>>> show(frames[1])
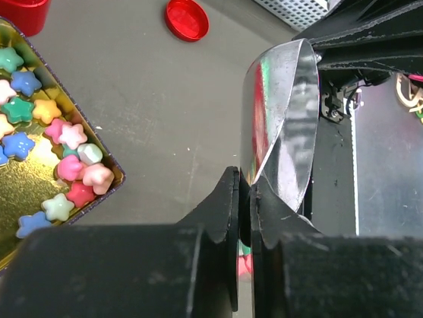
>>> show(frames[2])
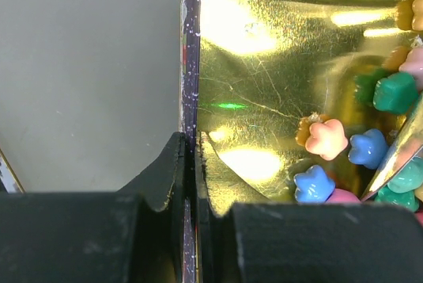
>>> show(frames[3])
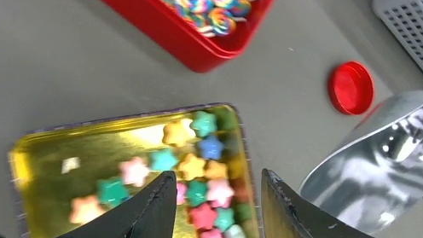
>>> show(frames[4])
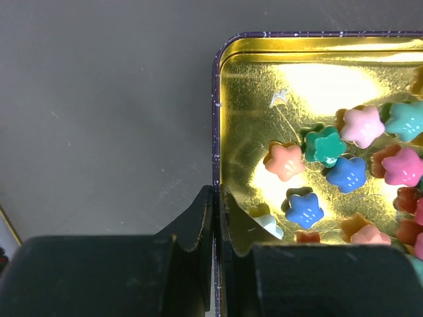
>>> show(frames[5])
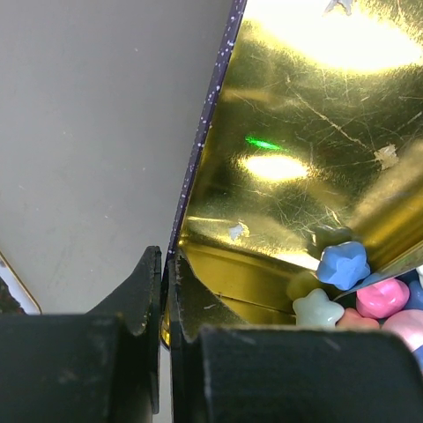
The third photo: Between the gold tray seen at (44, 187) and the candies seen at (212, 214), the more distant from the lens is the candies.
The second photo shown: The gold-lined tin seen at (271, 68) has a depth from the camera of 19.0 cm.
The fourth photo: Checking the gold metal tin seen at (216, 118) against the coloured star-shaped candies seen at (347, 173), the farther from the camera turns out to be the coloured star-shaped candies.
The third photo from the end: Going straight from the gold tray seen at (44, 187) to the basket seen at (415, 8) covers 42.4 cm.
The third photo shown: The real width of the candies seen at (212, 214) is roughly 2.3 cm.
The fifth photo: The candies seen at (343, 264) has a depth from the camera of 19.1 cm.
